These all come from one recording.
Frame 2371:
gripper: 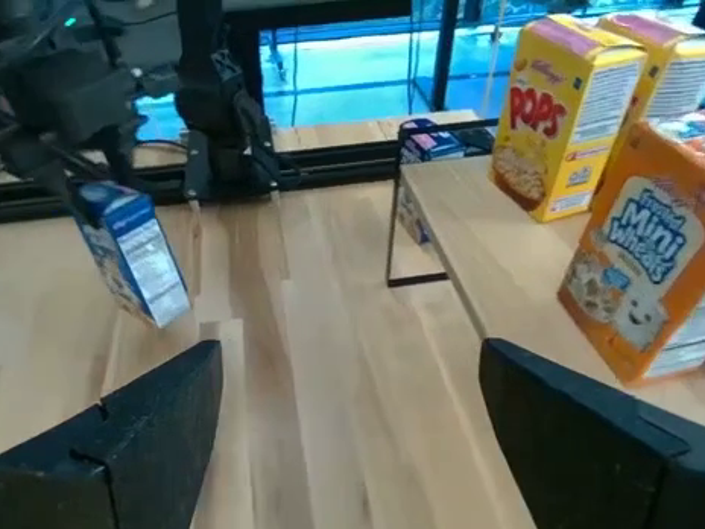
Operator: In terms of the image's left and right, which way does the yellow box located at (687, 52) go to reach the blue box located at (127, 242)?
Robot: left
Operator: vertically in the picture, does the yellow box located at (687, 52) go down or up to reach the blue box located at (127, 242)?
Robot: down
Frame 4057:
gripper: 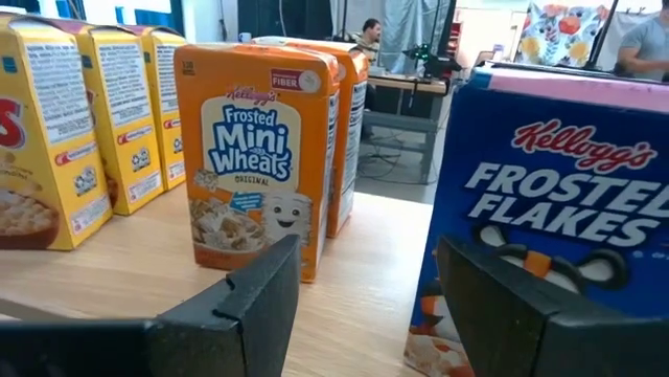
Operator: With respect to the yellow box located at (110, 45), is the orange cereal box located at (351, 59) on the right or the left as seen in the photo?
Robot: right
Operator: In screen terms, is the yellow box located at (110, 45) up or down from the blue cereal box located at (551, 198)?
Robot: up
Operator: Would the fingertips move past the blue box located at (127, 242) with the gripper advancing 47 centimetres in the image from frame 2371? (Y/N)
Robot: Y
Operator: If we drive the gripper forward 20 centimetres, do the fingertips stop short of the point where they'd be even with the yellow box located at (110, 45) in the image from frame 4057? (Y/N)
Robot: N
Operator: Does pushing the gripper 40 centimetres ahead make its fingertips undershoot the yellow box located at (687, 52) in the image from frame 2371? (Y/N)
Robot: N
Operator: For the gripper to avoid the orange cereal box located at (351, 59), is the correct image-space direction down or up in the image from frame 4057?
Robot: down
